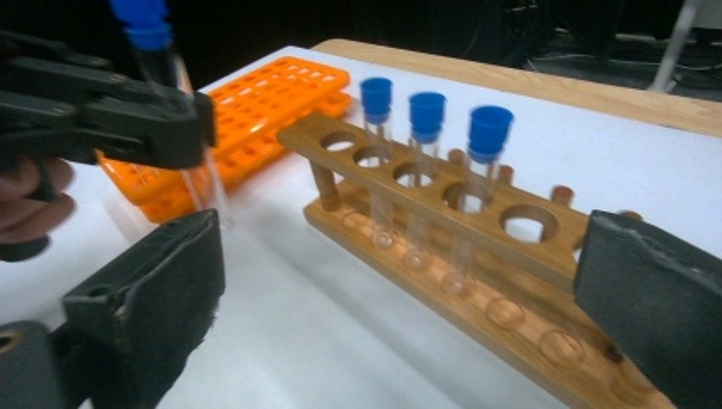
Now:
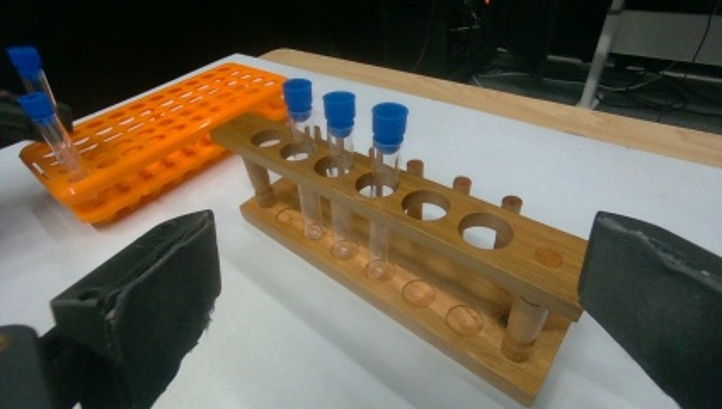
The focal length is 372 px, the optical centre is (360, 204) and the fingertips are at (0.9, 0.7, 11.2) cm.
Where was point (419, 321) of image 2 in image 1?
[507, 346]
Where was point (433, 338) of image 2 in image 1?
[524, 366]
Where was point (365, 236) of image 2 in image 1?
[443, 247]
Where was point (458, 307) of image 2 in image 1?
[553, 333]
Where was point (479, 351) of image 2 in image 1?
[582, 388]
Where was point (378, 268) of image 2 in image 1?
[457, 282]
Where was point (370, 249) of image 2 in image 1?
[449, 262]
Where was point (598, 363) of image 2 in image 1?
out of view
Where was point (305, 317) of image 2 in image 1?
[376, 332]
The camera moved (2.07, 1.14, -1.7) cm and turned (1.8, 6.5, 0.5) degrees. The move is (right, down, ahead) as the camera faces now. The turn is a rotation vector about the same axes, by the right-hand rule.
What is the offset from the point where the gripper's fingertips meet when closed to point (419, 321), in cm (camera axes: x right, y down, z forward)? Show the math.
In image 1: (507, 346)
Lens distortion: small
Corrected for the turn = (507, 346) rotated by (-1.8, -6.5, -0.5) degrees = (463, 353)
Disparity in x = 463 − 419 = 44 px
Pixels from centre = 463 − 360 = 103 px
Depth = (focal length × move right − pixels from centre × move ahead) / disparity = (372 × 2.07 − 103 × (-1.7)) / 44 = (770.04 − (-175.1)) / 44 = 945.14 / 44 = 21.5 cm
Right of the camera = (x − centre x) × depth / focal length = (419 − 360) × 21.5 / 372 = 3.4 cm
Down from the camera = (y − centre y) × depth / focal length = (321 − 204) × 21.5 / 372 = 6.8 cm
Offset = (right, down, depth) − fingertips = (3.4, 6.8, 21.5) − (0.9, 0.7, 11.2) = (2.5, 6.1, 10.3) cm
Between the fingers? no
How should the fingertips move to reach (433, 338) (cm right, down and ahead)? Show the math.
In image 1: (524, 366)
Lens distortion: small
Corrected for the turn = (524, 366) rotated by (-1.8, -6.5, -0.5) degrees = (479, 372)
Disparity in x = 479 − 433 = 46 px
Pixels from centre = 479 − 360 = 119 px
Depth = (focal length × move right − pixels from centre × move ahead) / disparity = (372 × 2.07 − 119 × (-1.7)) / 46 = (770.04 − (-202.3)) / 46 = 972.34 / 46 = 21.1 cm
Right of the camera = (x − centre x) × depth / focal length = (433 − 360) × 21.1 / 372 = 4.1 cm
Down from the camera = (y − centre y) × depth / focal length = (338 − 204) × 21.1 / 372 = 7.6 cm
Offset = (right, down, depth) − fingertips = (4.1, 7.6, 21.1) − (0.9, 0.7, 11.2) = (3.2, 6.9, 9.9) cm
Between the fingers? no
